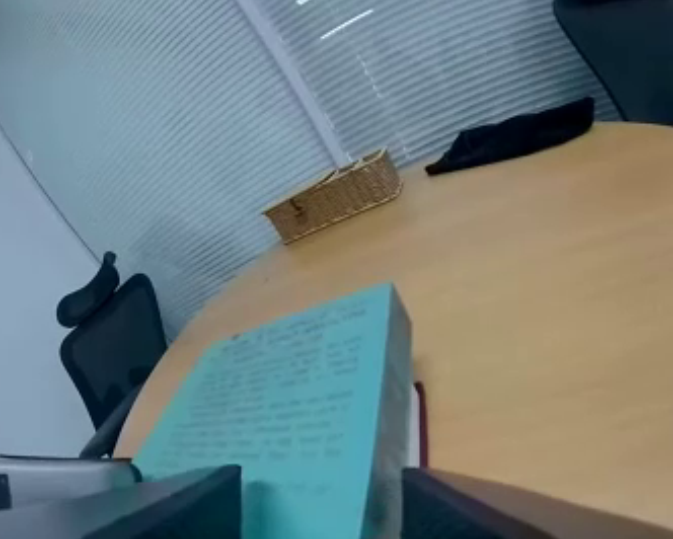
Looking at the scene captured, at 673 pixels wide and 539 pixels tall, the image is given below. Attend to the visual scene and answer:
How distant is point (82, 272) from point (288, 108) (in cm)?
99.7

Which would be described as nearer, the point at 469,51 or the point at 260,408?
the point at 260,408

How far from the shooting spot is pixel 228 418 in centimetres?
13.1

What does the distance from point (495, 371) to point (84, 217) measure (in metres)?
1.36

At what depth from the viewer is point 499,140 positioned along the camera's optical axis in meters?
0.53

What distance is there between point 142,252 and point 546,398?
4.020 ft

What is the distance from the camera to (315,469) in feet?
0.30

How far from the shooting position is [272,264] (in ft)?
2.10

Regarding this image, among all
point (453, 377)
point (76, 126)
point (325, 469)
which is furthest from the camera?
point (76, 126)

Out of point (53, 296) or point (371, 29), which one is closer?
point (371, 29)

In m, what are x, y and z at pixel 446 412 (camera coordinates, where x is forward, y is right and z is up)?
(0.175, 0.071, -0.089)

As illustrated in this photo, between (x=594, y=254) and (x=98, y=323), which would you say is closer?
(x=594, y=254)

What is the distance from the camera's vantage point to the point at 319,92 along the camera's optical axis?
757 millimetres

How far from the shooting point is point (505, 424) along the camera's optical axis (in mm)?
149

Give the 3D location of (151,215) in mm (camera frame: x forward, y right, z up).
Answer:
(954, -630, 197)

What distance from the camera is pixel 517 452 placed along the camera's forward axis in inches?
5.18

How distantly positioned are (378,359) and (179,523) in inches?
4.10

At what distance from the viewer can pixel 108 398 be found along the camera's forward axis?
81.3 centimetres

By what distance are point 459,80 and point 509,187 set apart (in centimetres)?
46.7

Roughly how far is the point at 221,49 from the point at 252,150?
0.944 feet

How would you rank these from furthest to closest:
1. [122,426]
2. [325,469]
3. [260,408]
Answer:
[122,426] > [260,408] > [325,469]

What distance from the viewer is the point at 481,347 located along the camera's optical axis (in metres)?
0.20

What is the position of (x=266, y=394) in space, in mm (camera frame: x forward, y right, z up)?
(143, -35, -62)
